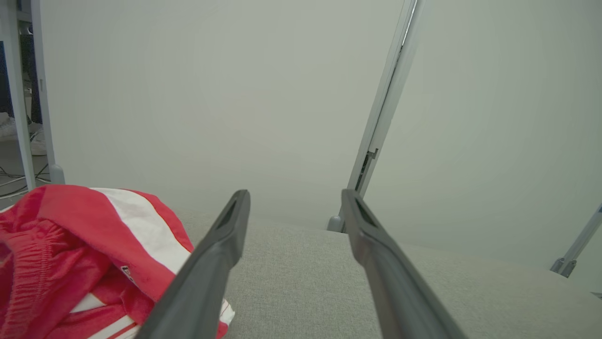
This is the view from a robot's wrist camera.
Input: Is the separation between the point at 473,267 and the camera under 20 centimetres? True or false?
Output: False.
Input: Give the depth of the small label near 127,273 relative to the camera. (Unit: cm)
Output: 17.6
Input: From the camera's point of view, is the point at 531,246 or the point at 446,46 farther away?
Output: point at 531,246
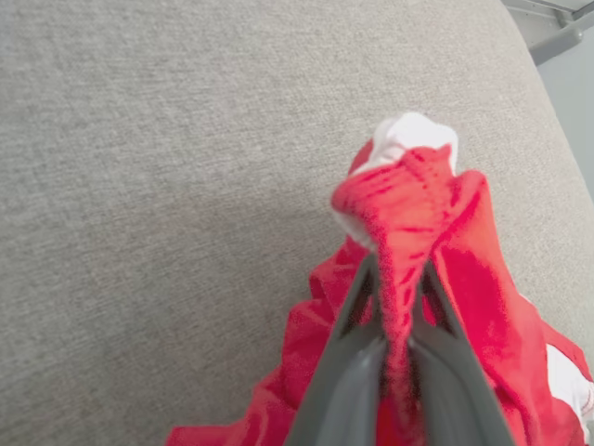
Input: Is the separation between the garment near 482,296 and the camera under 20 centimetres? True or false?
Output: True.
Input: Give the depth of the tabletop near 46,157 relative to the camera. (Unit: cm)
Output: 15.2
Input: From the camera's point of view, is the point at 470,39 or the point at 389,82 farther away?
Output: point at 470,39
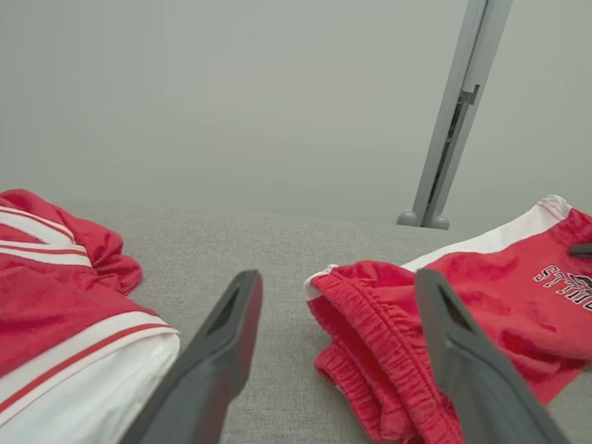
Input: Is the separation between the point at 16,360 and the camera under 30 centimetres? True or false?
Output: True.
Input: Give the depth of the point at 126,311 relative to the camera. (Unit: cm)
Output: 21.9
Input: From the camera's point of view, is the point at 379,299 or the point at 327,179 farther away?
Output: point at 327,179
